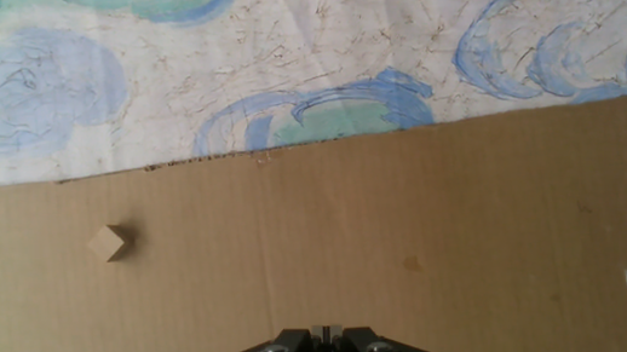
The vector from the spot at (317, 119) to the block near (109, 243) has a length of 18 cm.
The distance between the camera and the block near (109, 243) comes out to 41 cm.
Measured from the camera, the spot at (79, 182) is 43 cm away.
The spot at (317, 119) appears at a camera distance of 43 cm.
The spot at (341, 200) sits 42 cm from the camera.
